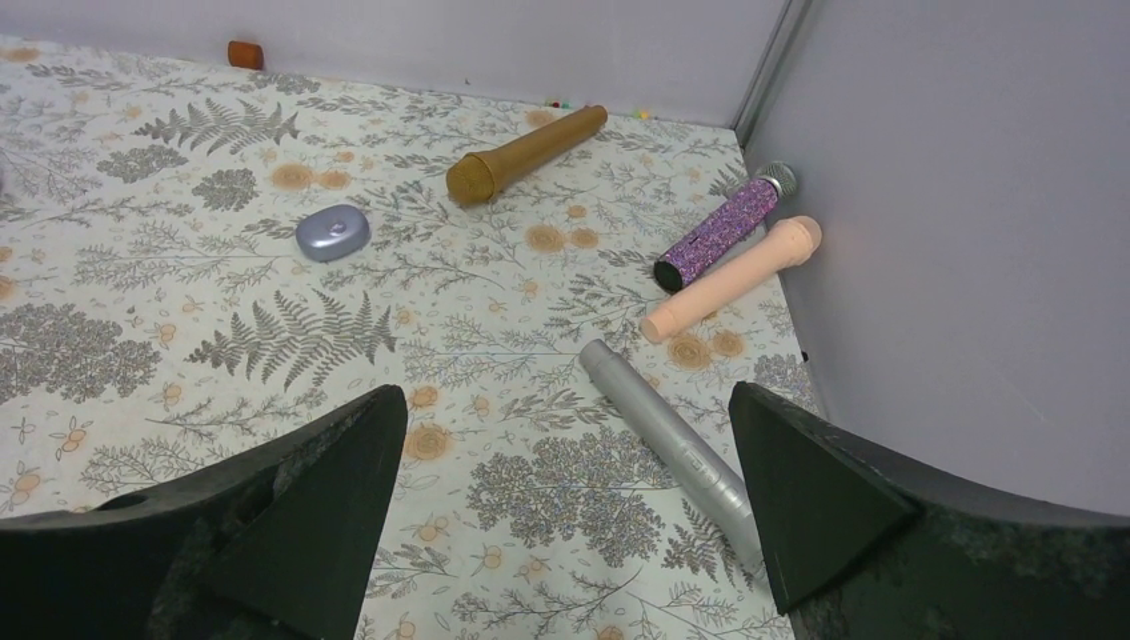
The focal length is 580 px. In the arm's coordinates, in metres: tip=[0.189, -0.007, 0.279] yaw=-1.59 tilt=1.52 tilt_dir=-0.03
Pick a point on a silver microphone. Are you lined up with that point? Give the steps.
Silver microphone: at (704, 474)
Spot straight below the gripper: (507, 611)
Error right in the picture ~ 0.134 m
Error up in the picture ~ 0.089 m
Picture right, in the arm's axes = (cos(yaw), sin(yaw)) = (cos(-1.59), sin(-1.59)) = (-0.019, -1.000)
Picture up, in the arm's axes = (-sin(yaw), cos(yaw)) = (1.000, -0.019)
Move = error right * picture right + error up * picture up = 0.134 * (-0.019, -1.000) + 0.089 * (1.000, -0.019) = (0.086, -0.136) m
Target = tip + move = (0.189, -0.007) + (0.086, -0.136) = (0.275, -0.143) m
Distance to move = sqrt(0.086**2 + (-0.136)**2) = 0.161 m
Lined up (within 0.02 m)? 0.161 >= 0.02, so no
